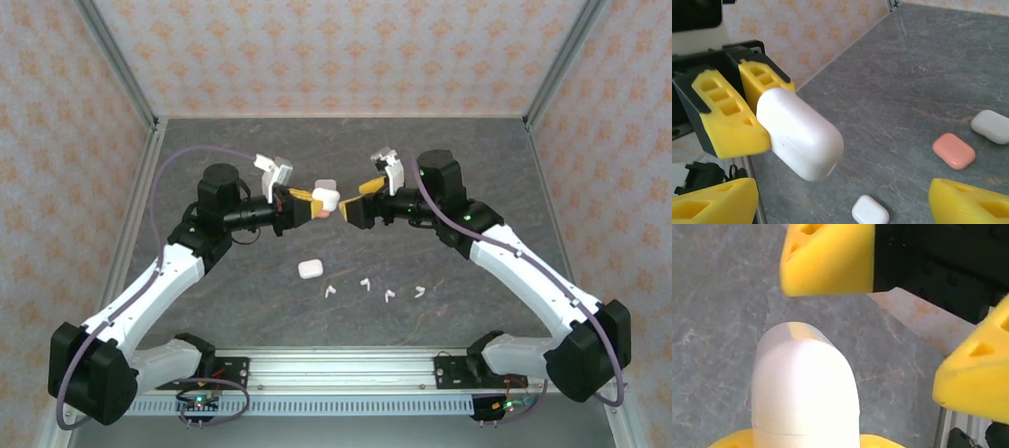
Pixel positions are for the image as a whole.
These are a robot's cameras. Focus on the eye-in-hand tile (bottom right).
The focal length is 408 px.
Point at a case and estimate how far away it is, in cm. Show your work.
Location: (804, 415)
Edge pixels: (753, 437), (859, 437)
Size in pixels = 859 − 753 = 106 px
Physical size ≈ 2.0 cm
Distance from the camera = focal length × physical size / size in pixels = 408 × 2.0 / 106 = 7.7 cm
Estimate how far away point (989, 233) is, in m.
0.171
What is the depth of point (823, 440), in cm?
7.2
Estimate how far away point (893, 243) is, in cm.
20.9
